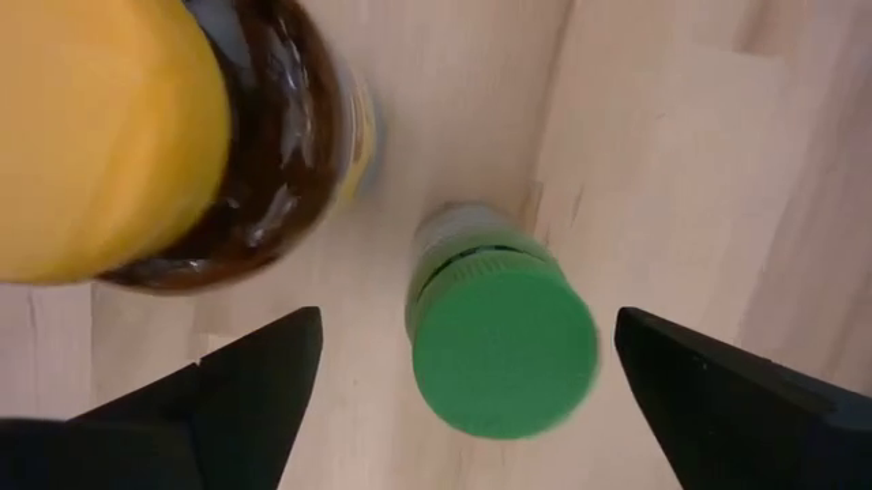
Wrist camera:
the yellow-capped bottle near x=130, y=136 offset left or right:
Left 4.4cm.
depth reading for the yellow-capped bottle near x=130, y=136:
4.8cm.
